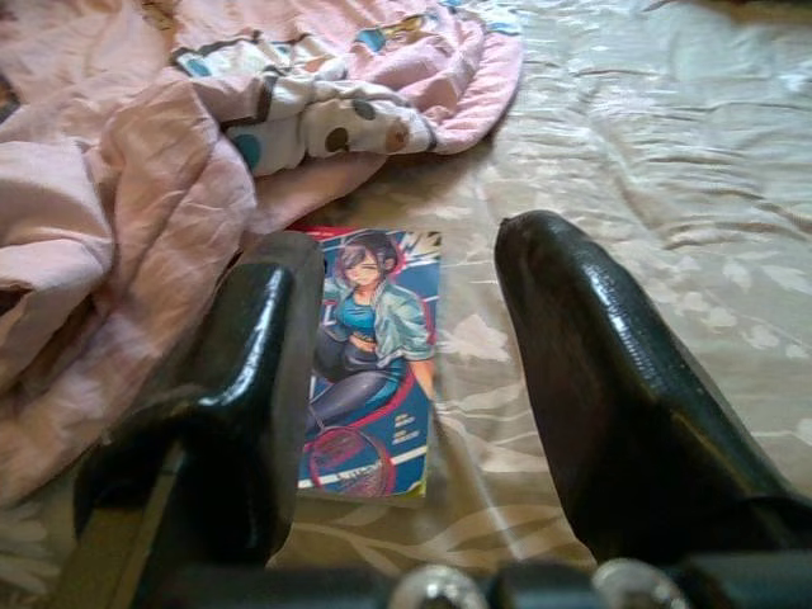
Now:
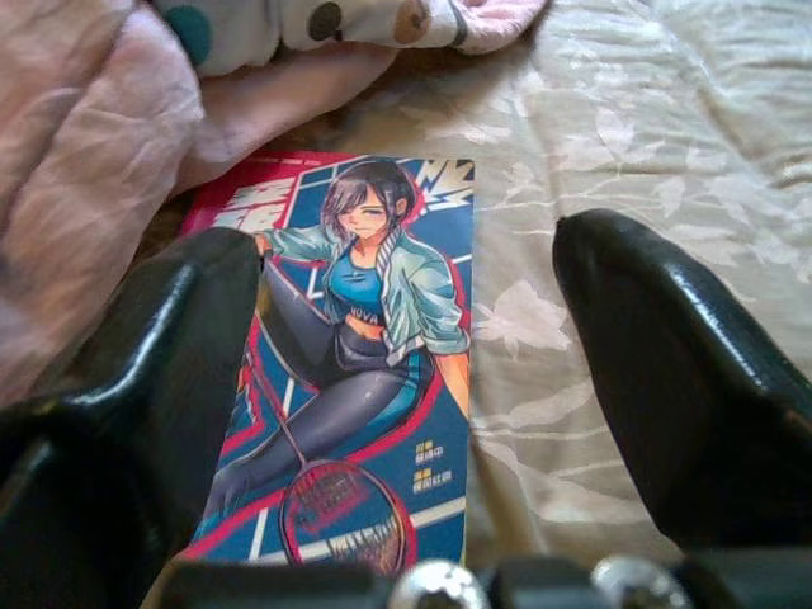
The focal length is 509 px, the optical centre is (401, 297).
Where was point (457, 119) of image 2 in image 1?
[432, 202]
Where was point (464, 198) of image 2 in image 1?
[434, 258]
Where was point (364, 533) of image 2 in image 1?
[361, 469]
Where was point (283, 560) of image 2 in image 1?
[309, 485]
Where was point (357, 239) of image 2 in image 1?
[358, 286]
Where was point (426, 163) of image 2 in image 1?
[407, 234]
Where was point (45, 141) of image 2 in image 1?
[162, 223]
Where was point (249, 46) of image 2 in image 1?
[285, 157]
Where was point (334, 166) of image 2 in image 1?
[342, 237]
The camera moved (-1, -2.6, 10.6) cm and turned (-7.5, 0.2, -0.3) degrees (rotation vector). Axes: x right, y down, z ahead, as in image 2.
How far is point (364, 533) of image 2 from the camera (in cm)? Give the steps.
Match in image 1: (361, 469)
Lens distortion: small
With the camera's turn undone = (361, 469) rotated by (7.5, -0.2, 0.3) degrees = (360, 397)
Disparity in y = 397 - 533 = -136 px
Pixels from centre = 397 - 297 = 100 px
Depth = (focal length * move down - pixels from centre * move ahead) / disparity = (509 * (-2.6) - 100 * 10.6) / (-136) = (-1323.4 - 1060) / (-136) = -2383.4 / (-136) = 17.5 cm
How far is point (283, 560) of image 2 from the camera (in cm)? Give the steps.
Match in image 1: (309, 485)
Lens distortion: small
With the camera's turn undone = (309, 485) rotated by (7.5, -0.2, 0.3) degrees = (310, 412)
Disparity in y = 412 - 560 = -148 px
Pixels from centre = 412 - 297 = 115 px
Depth = (focal length * move down - pixels from centre * move ahead) / disparity = (509 * (-2.6) - 115 * 10.6) / (-148) = (-1323.4 - 1219) / (-148) = -2542.4 / (-148) = 17.2 cm
